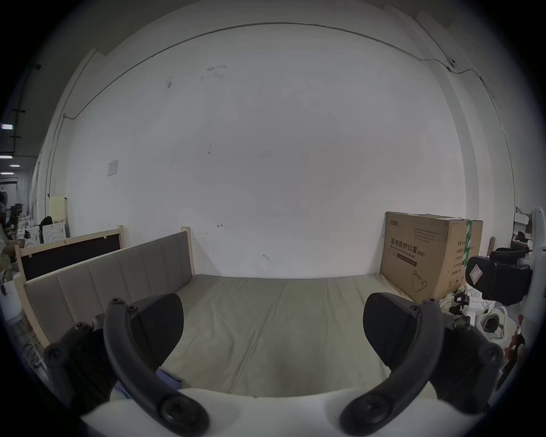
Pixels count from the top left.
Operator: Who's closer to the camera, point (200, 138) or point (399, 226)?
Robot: Point (399, 226).
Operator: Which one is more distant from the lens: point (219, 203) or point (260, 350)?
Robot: Point (219, 203).
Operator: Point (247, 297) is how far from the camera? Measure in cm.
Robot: About 87.0 cm.
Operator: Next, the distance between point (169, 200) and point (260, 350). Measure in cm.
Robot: About 121.3 cm.
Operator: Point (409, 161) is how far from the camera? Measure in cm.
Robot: About 97.9 cm.
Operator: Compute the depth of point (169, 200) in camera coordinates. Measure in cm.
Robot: About 113.7 cm.
